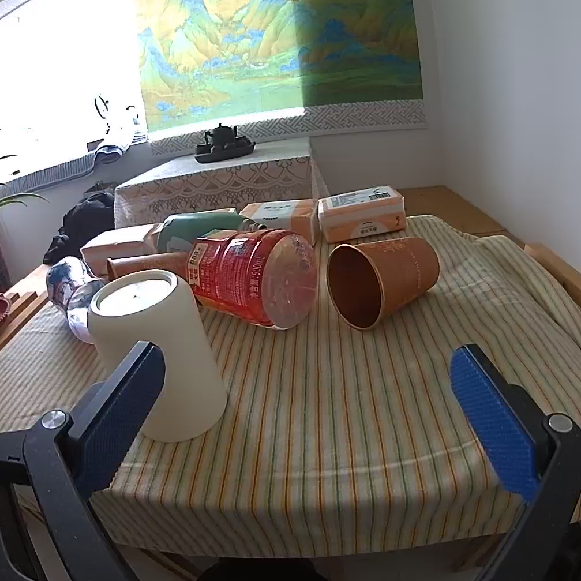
If you number the objects in this photo along a horizontal line so that the plain white cup seen at (145, 306) gets a smaller number than the orange cup seen at (385, 266), do you start counting from the right or left?
left
In the image, which direction should the orange cup seen at (385, 266) be nudged to increase its distance from the plain white cup seen at (145, 306), right or left?
right
In 'the plain white cup seen at (145, 306) is ___ the camera than the orange cup seen at (385, 266)', which phrase, closer to or farther from, would make the sentence right?
closer to
Assuming identical actual sizes, which would cover more pixels: the orange cup seen at (385, 266) or the plain white cup seen at (145, 306)?
the plain white cup
